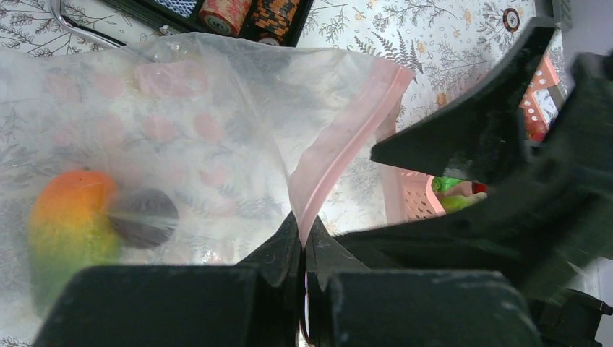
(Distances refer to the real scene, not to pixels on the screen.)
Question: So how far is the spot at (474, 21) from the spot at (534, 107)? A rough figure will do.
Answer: A string stretched from the spot at (474, 21) to the spot at (534, 107) would measure 16 cm.

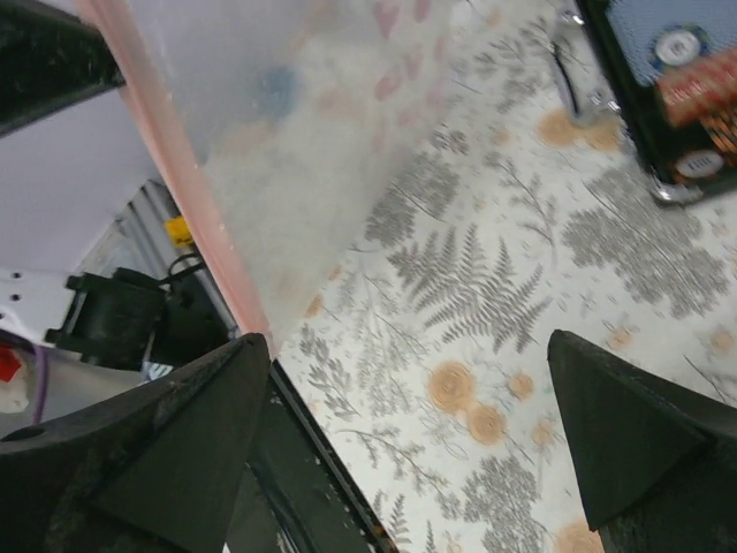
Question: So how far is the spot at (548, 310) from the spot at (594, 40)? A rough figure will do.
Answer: A string stretched from the spot at (548, 310) to the spot at (594, 40) would measure 22 cm.

